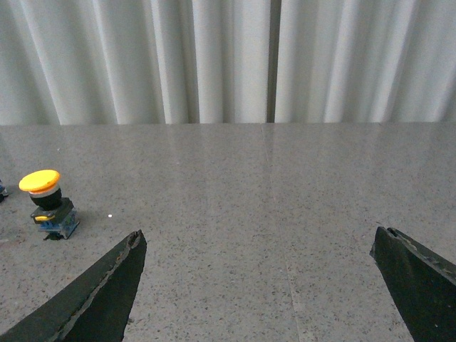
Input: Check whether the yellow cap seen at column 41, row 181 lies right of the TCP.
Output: No.
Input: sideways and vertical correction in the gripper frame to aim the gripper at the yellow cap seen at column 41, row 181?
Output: 203 millimeters left, 83 millimeters down.
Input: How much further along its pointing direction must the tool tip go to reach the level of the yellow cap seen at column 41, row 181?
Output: 173 millimeters.
